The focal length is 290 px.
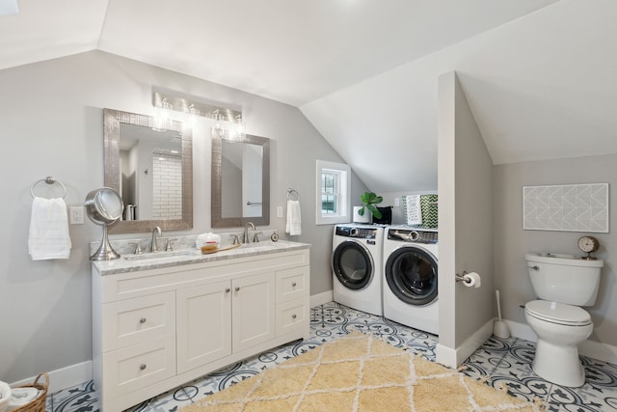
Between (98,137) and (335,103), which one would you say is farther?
(335,103)

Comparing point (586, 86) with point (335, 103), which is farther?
point (335, 103)

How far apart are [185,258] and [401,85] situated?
2.18 meters

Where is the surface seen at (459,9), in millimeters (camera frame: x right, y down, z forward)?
(841, -1096, 1614)

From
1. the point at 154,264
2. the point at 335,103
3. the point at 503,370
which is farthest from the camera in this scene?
the point at 335,103

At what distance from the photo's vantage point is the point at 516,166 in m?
2.61

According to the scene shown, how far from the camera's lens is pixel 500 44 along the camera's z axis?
72.9 inches

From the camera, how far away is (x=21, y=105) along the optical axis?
177 centimetres

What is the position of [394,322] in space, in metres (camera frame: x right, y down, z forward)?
(0.86, 1.16, 2.89)

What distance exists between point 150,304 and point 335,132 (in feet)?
8.03

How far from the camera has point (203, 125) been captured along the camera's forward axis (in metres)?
2.51

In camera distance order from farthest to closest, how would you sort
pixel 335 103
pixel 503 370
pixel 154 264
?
pixel 335 103, pixel 503 370, pixel 154 264

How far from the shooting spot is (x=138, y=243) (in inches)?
84.1

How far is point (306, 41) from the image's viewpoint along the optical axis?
194 centimetres

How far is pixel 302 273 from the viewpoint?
254 cm

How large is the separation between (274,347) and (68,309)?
146 centimetres

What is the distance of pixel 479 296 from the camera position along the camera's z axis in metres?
2.45

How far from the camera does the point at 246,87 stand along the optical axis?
2.67m

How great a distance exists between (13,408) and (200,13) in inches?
85.8

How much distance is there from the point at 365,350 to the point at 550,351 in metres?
1.25

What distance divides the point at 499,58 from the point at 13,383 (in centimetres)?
367

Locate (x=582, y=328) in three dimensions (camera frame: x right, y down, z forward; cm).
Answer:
(176, 79, 186)

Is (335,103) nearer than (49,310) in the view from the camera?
No
